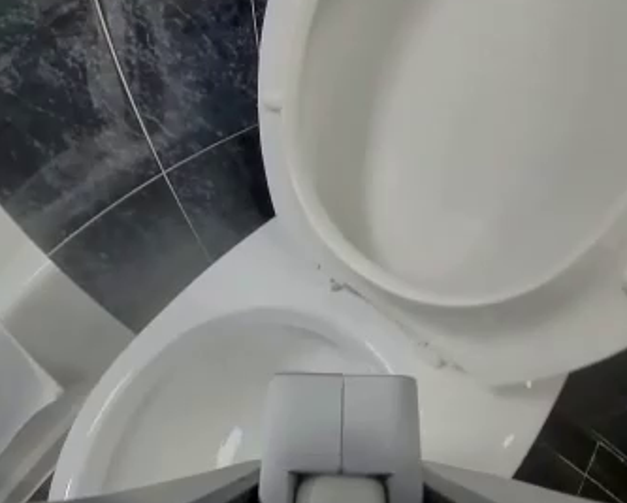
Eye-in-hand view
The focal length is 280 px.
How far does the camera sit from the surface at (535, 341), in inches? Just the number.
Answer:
5.9
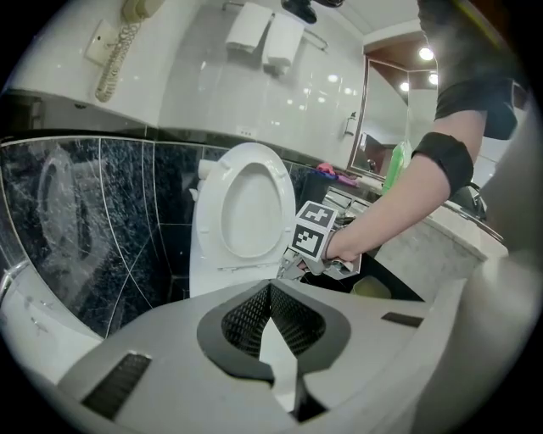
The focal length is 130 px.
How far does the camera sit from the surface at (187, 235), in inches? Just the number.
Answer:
24.8
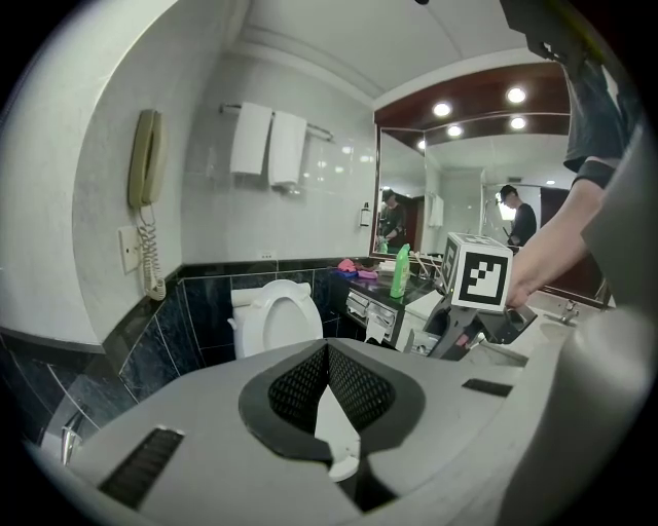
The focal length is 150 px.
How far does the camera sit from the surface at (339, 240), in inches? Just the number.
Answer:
38.9
